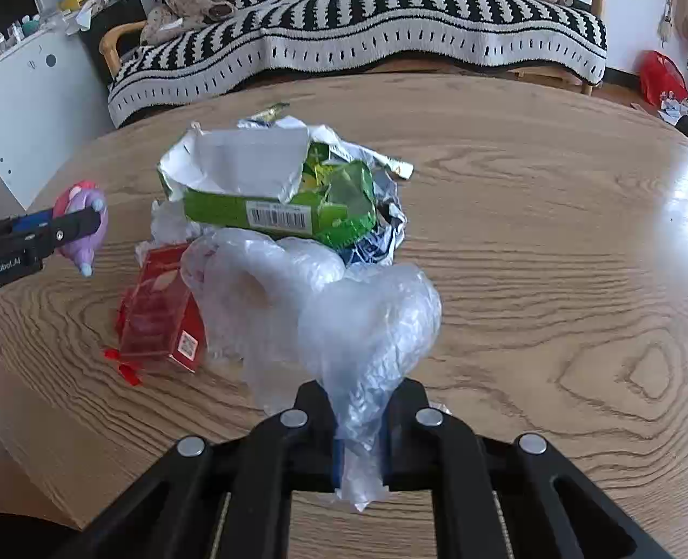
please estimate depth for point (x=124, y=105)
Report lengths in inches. 31.9
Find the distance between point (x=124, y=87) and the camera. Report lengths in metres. 0.761
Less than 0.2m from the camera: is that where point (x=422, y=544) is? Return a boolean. True
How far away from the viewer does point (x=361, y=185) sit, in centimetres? 17.5
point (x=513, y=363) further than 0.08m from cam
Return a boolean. True
